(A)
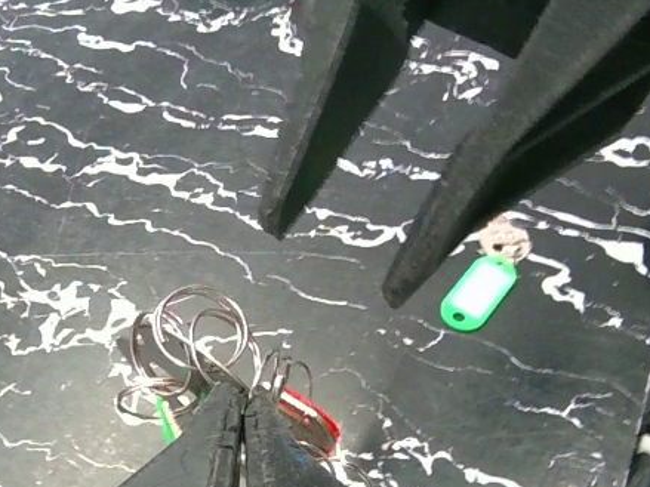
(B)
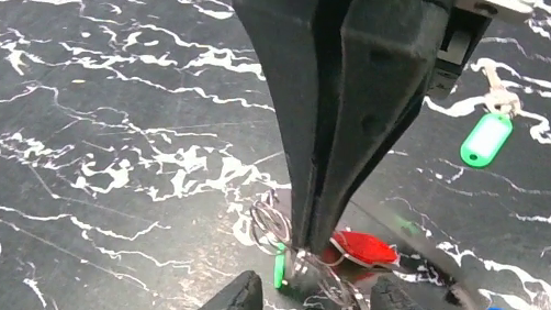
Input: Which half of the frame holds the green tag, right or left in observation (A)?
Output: Right
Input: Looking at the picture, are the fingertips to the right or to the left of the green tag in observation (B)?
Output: Left
